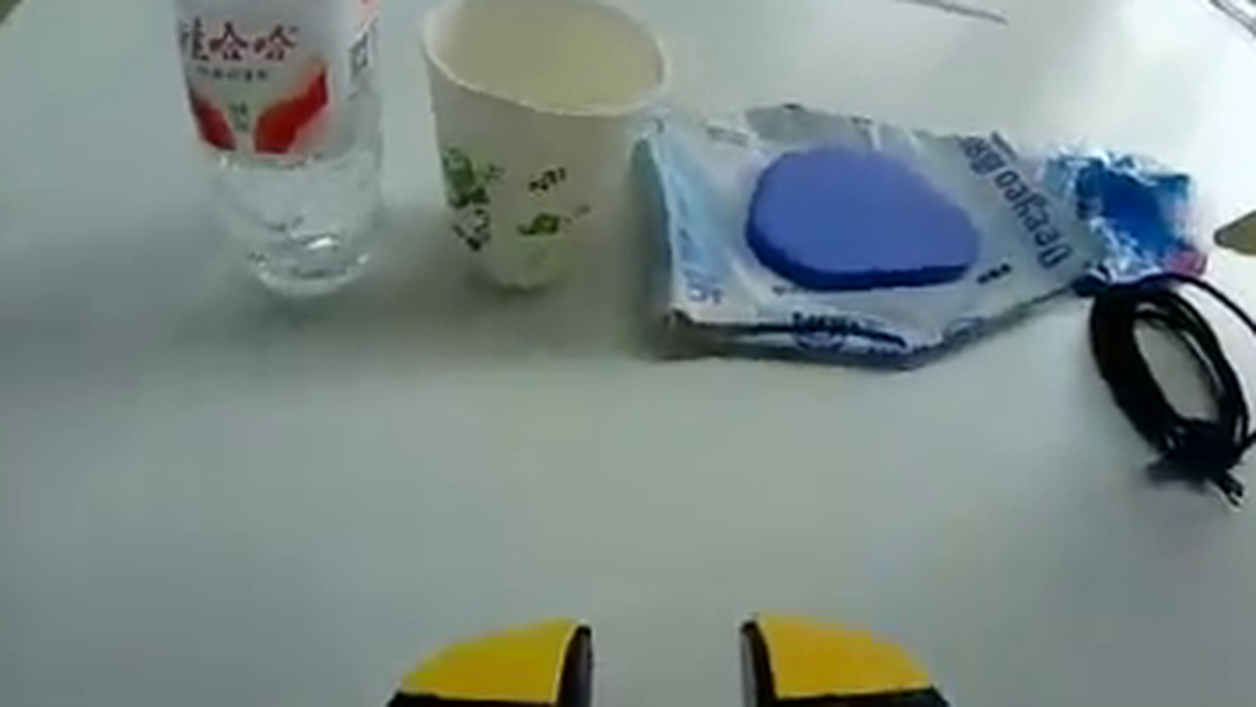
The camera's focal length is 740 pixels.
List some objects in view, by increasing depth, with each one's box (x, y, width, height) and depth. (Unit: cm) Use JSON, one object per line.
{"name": "blue oval sponge", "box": [745, 147, 235, 143], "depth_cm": 29.1}
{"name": "blue white plastic packet", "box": [644, 105, 560, 263], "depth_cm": 31.4}

